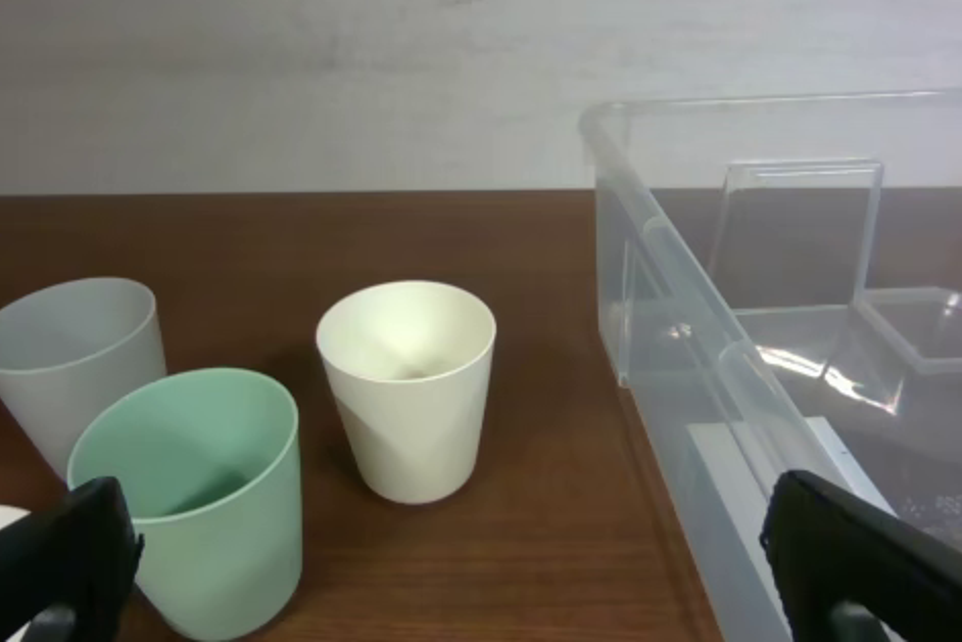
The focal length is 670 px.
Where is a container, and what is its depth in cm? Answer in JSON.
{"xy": [852, 240], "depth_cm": 41.6}
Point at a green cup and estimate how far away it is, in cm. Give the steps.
Pixel: (195, 440)
Edge pixels: (142, 386), (289, 598)
Span in the image = √((289 - 142)² + (598 - 386)²) = 258 px
Real span ≈ 10.2 cm
Depth = focal length · real span / span in the image = 670 · 10.2 / 258 = 26.5 cm
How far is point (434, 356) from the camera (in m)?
0.34
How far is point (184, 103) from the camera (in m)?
0.61
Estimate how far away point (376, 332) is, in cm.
32.5
